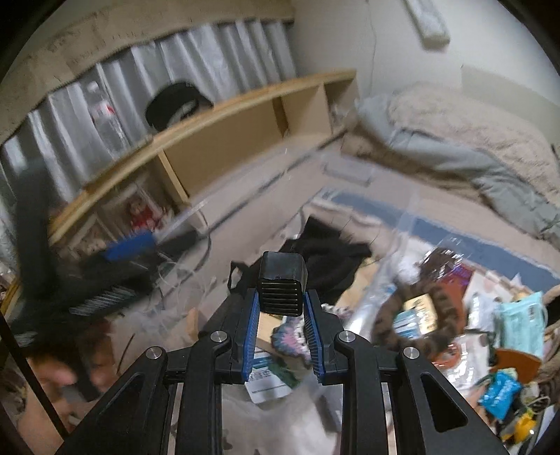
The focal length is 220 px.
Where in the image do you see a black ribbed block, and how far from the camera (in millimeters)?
(282, 287), 112 millimeters

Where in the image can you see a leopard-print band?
(410, 315)

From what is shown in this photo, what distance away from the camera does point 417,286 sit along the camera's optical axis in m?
0.320

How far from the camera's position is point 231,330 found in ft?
0.275

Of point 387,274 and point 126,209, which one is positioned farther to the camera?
point 126,209

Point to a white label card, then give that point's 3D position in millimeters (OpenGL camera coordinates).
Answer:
(268, 382), at (-17, -178, -230)

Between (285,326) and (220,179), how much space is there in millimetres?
695

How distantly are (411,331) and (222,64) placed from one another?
1.046 meters

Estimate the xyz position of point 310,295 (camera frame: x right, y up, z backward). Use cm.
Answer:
(1.5, -2.9, -11.0)

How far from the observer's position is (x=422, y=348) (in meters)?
0.210

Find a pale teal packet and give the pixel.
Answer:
(522, 326)

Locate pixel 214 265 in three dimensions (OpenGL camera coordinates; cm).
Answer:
(-16.1, -5.9, -49.7)

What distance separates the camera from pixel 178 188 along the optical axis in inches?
19.01

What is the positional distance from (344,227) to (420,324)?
0.265m

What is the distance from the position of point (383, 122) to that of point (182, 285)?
29.34 inches

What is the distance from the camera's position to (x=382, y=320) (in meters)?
0.288

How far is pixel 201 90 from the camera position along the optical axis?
0.657 meters

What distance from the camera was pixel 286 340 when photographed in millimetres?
226

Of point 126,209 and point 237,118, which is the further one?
point 237,118

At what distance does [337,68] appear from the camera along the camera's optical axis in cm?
86.2

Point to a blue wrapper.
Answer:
(501, 389)

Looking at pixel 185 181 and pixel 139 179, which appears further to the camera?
pixel 185 181
